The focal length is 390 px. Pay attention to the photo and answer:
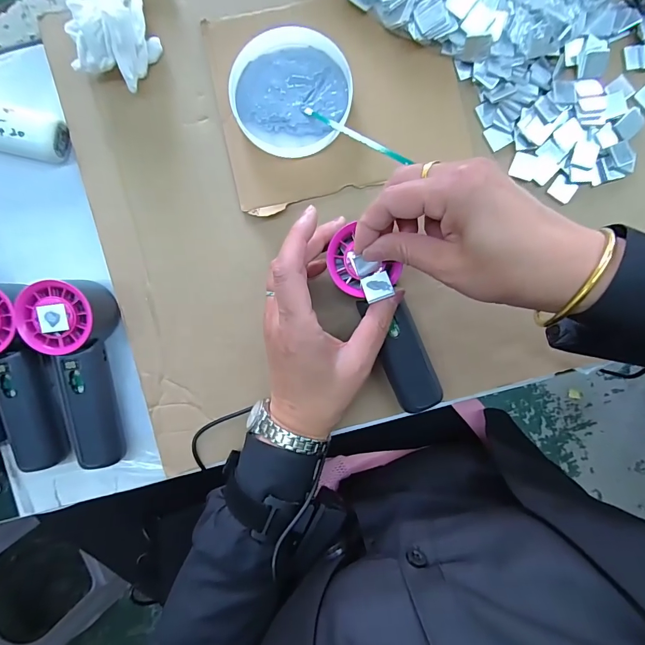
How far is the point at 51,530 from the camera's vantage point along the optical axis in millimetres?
1204

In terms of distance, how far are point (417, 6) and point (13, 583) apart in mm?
1578

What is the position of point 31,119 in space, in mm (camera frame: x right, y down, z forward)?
(-240, -167, 324)

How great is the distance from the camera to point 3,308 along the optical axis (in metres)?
0.303

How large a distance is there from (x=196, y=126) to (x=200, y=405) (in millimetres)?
247

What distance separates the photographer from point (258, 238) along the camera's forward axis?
0.349 m

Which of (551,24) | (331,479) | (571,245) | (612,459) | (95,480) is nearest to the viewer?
(571,245)

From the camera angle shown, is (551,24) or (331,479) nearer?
(551,24)

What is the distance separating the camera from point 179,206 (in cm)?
34.8

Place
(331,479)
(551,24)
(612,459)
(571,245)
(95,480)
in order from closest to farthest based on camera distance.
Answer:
(571,245), (551,24), (95,480), (331,479), (612,459)

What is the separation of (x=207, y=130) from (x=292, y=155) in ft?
0.258

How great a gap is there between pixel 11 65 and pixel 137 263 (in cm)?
20.0

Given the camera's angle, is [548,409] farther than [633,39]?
Yes

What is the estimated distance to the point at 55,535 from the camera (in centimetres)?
120.6

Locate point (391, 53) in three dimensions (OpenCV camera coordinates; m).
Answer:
(0.060, -0.234, 0.342)

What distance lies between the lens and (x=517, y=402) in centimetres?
107.4

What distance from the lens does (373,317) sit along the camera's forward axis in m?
0.290

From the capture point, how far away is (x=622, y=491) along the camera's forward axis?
106.8 cm

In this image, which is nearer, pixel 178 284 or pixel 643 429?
pixel 178 284

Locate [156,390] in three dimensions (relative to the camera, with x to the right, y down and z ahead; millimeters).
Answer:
(-146, 60, 345)

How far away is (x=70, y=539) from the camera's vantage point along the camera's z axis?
1.233 metres

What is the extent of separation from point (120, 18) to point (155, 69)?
0.050 metres

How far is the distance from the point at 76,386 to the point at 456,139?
38.1 centimetres
